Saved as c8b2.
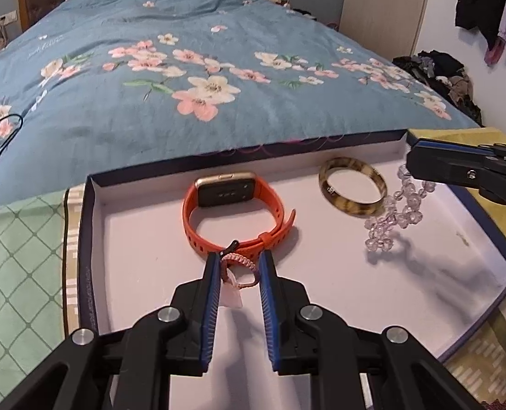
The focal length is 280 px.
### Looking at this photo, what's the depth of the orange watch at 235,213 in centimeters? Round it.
20 centimeters

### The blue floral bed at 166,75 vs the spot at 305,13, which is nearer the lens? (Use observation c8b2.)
the blue floral bed at 166,75

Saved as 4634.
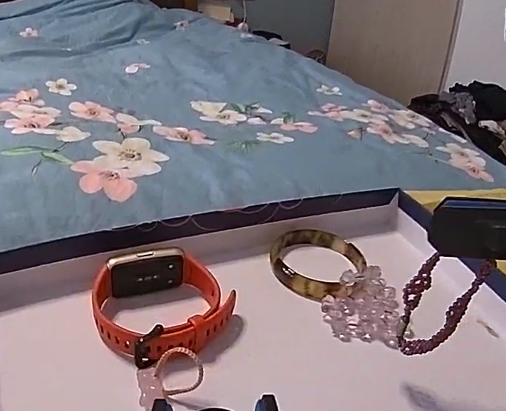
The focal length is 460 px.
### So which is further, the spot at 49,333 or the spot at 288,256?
the spot at 288,256

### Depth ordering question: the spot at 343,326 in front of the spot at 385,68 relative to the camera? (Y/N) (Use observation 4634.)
Y

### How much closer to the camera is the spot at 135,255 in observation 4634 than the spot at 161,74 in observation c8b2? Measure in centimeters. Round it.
22 centimeters

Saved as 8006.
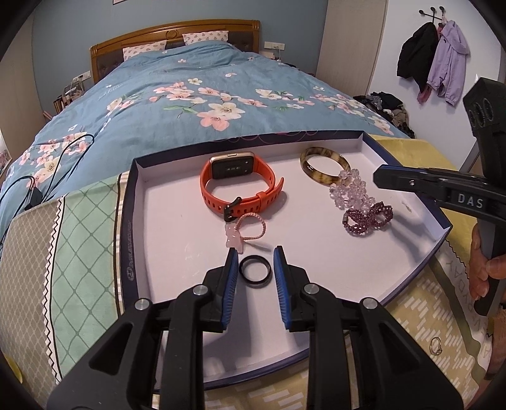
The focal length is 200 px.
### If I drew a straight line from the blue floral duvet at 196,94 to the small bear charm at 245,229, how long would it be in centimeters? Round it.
51 centimeters

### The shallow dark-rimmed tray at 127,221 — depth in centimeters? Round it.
12 centimeters

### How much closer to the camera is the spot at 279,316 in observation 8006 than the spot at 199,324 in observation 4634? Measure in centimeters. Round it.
9 centimeters

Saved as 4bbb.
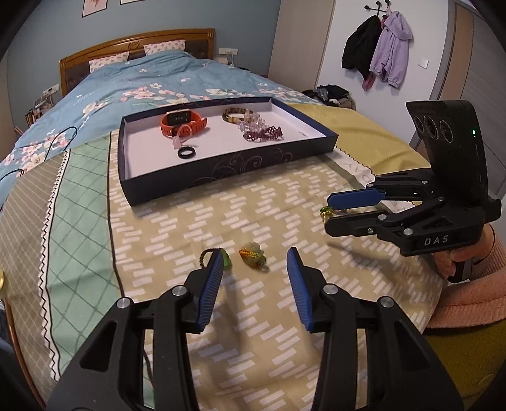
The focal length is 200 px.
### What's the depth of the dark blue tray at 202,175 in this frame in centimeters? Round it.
19 centimeters

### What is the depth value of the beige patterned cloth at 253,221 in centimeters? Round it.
17 centimeters

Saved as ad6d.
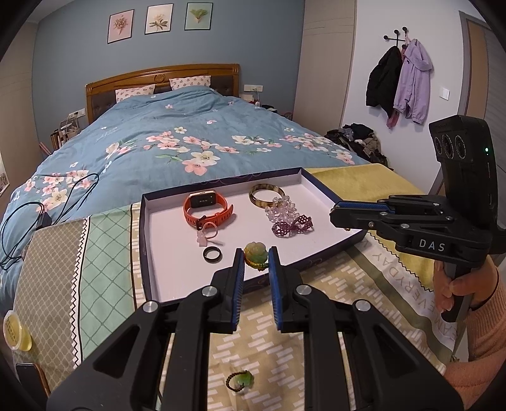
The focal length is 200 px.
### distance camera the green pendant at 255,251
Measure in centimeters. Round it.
12 centimeters

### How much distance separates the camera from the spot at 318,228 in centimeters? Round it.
28 centimeters

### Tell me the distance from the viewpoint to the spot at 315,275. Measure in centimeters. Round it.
22 centimeters

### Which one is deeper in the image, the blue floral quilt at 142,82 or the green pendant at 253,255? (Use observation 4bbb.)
the blue floral quilt

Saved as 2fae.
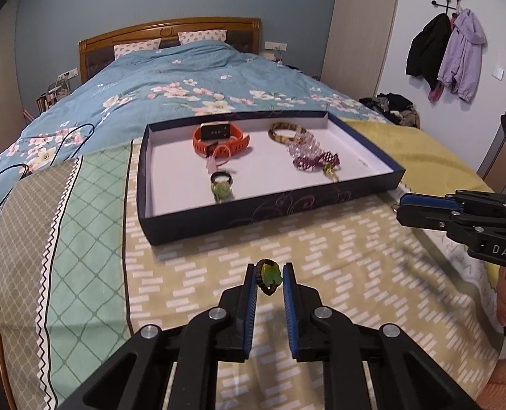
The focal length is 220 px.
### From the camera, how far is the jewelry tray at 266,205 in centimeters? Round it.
18 centimeters

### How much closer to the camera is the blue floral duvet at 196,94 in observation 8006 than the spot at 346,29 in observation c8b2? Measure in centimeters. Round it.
160 centimeters

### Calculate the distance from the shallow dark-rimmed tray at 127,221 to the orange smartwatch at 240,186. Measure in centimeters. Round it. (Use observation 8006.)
11 centimeters

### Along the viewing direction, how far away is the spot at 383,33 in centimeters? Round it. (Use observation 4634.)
223 centimeters

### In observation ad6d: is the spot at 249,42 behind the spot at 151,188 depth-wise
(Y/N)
Y

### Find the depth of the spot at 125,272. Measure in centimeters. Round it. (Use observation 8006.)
9 centimeters

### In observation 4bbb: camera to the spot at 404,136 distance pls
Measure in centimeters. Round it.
118 centimeters

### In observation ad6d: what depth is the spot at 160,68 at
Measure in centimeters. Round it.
153 centimeters

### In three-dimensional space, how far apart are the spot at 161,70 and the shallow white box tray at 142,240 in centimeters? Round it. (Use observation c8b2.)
41 centimeters

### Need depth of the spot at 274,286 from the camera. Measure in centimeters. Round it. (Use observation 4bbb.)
13 centimeters

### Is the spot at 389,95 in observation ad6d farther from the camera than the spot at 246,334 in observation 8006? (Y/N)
Y

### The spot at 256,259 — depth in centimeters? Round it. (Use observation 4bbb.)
13 centimeters

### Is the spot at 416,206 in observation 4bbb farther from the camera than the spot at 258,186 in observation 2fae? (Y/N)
N

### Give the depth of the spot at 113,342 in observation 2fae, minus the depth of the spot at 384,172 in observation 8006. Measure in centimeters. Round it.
-4 centimeters

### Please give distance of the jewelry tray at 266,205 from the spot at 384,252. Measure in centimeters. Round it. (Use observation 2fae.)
12 centimeters

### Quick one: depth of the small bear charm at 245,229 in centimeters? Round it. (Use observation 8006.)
15 centimeters

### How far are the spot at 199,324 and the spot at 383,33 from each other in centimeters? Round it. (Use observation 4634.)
237 centimeters

